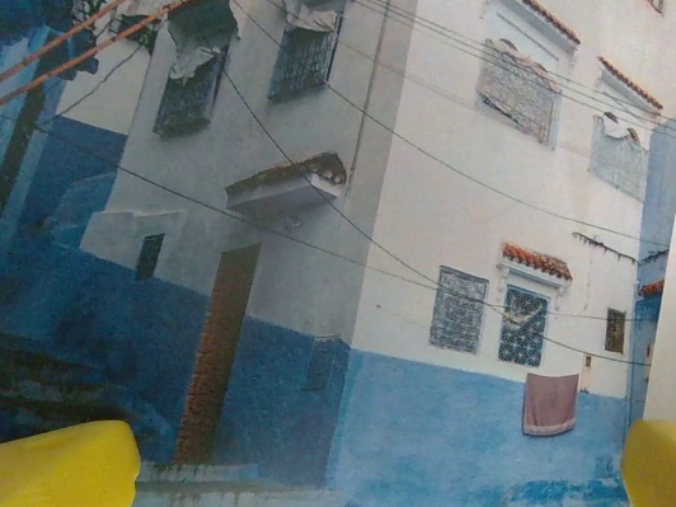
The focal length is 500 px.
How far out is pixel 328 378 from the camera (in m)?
0.112

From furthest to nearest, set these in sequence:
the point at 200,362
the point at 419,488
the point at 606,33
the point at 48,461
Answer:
the point at 606,33 > the point at 419,488 > the point at 200,362 > the point at 48,461

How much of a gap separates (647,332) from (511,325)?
0.213ft

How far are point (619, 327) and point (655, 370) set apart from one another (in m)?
0.026

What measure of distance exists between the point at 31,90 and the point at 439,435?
0.373 feet

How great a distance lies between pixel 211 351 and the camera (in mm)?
100

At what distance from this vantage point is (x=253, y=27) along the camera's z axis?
0.104m

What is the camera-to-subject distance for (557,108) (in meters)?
0.141

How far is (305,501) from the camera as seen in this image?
11.0 cm

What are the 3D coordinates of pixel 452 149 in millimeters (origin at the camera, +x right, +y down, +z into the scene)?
(29, -26, 125)

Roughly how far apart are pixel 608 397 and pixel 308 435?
0.105 m

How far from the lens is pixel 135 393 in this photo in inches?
3.69

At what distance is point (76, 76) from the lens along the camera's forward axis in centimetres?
8.9

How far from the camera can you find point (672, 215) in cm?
16.9

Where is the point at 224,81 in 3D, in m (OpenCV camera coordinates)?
(-0.023, -0.034, 0.102)

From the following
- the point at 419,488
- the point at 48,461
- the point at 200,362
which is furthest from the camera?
the point at 419,488

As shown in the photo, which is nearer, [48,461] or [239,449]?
[48,461]

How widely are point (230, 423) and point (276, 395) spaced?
1.1 cm

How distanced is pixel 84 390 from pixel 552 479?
0.426 feet

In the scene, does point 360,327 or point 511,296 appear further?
point 511,296

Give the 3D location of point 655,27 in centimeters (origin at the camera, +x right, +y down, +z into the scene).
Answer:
(10.7, -7.6, 16.1)

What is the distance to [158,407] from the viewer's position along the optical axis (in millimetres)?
96

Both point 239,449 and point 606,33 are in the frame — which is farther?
point 606,33
